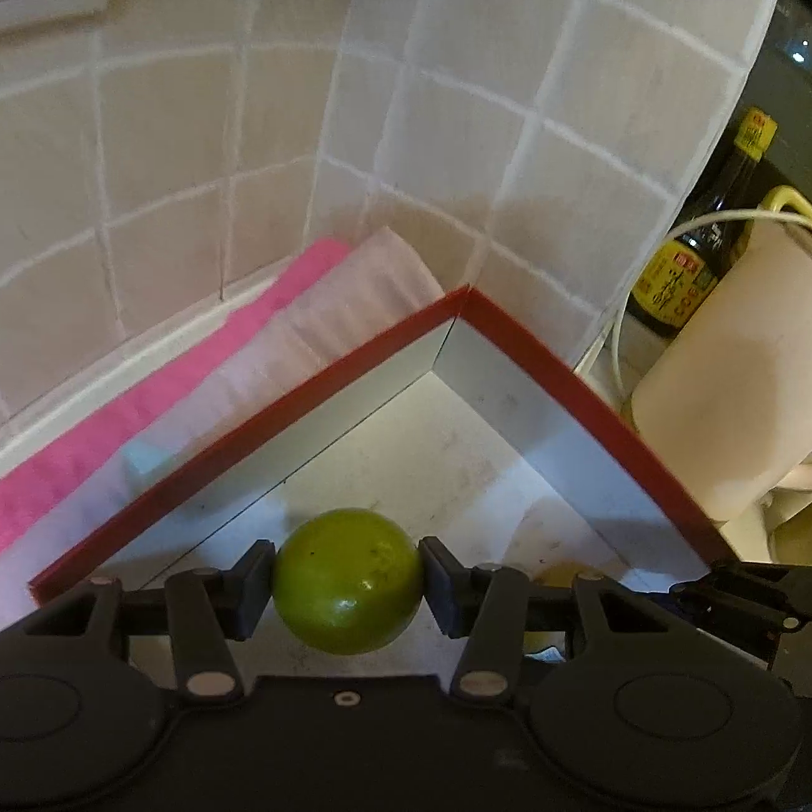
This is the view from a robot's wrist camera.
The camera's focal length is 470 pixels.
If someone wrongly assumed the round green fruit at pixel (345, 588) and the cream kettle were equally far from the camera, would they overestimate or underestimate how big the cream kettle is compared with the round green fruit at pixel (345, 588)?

Underestimate.

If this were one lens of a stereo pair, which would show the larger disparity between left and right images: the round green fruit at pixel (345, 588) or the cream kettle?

The round green fruit.

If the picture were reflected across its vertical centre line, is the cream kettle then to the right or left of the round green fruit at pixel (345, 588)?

Left.

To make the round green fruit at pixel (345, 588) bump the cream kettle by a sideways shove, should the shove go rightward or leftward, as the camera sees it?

Rightward.

